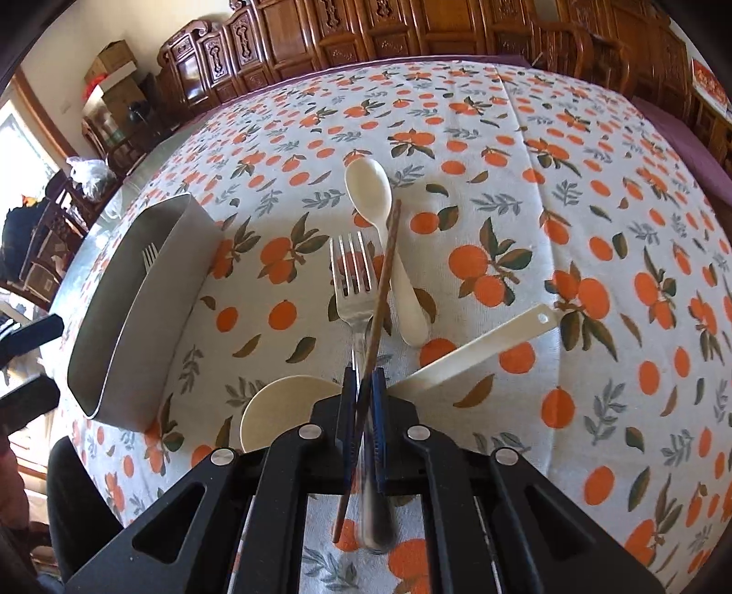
**Which has more distance from the camera: the point at (301, 409) or the point at (197, 434)?**
point at (197, 434)

**What is the depth value of the point at (188, 349)? (Unit: centimeters) Number only.**
18.7

**Is the point at (264, 397) nearer to the camera than the point at (406, 307), or the other way round?**
point at (264, 397)

**Quick one: depth of the point at (201, 242)? (Unit: centimeters) Number only.**
20.8

**How far from the camera would you say the point at (285, 178) is? (Unit: centimeters) Number only.**
25.8

**How far is the point at (406, 307) to the point at (188, 349)? (Unit: centimeters) Number only.**
16.7

